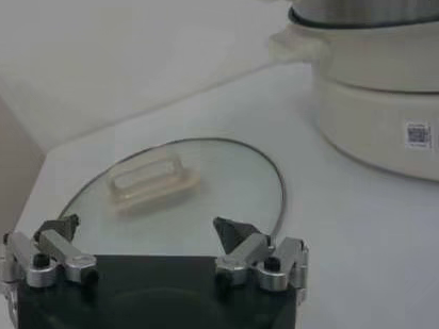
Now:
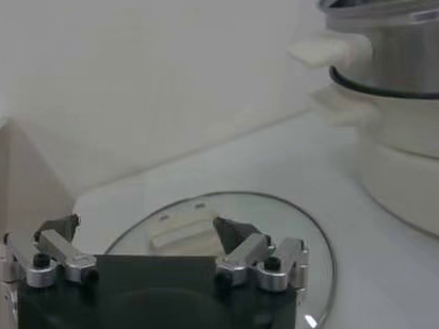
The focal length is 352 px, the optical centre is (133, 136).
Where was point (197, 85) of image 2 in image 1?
[166, 36]
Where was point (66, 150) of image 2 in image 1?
[36, 104]
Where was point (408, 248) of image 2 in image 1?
[353, 181]
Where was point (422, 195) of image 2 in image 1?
[366, 129]
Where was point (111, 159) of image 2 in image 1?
[81, 112]
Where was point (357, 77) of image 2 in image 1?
[309, 11]
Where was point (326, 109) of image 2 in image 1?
[282, 47]
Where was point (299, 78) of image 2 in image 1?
[268, 28]
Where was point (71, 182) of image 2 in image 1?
[42, 136]
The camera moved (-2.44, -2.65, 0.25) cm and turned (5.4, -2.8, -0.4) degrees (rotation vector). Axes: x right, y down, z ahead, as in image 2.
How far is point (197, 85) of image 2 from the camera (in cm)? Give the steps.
In image 1: (166, 36)
Lens distortion: small
Without the rotation = (166, 36) rotated by (-5.4, 2.8, 0.4) degrees = (183, 71)
Shift in x = 183 - 197 = -14 px
Pixels from centre = 183 - 133 = 50 px
Depth = (focal length × move right - pixels from centre × move ahead) / shift = (352 × (-2.44) - 50 × 0.25) / (-14) = (-858.88 - 12.5) / (-14) = -871.38 / (-14) = 62.2 cm
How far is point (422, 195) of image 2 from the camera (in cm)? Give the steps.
In image 1: (366, 129)
Lens distortion: small
Without the rotation = (366, 129) rotated by (-5.4, 2.8, 0.4) degrees = (392, 164)
Shift in y = 164 - 195 = -31 px
Pixels from centre = 164 - 136 = 28 px
Depth = (focal length × move down - pixels from centre × move ahead) / shift = (352 × (-2.65) - 28 × 0.25) / (-31) = (-932.8 - 7) / (-31) = -939.8 / (-31) = 30.3 cm
